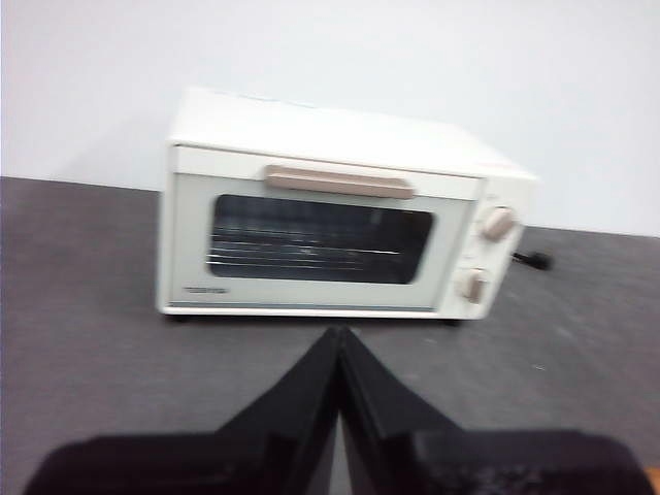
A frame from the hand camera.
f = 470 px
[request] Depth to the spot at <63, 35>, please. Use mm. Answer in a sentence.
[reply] From the lens, the spot at <63, 35> is about 647 mm away.
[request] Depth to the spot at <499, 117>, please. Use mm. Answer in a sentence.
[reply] From the lens, the spot at <499, 117> is about 818 mm away.
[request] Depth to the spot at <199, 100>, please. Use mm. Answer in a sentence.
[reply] From the lens, the spot at <199, 100> is about 491 mm away.
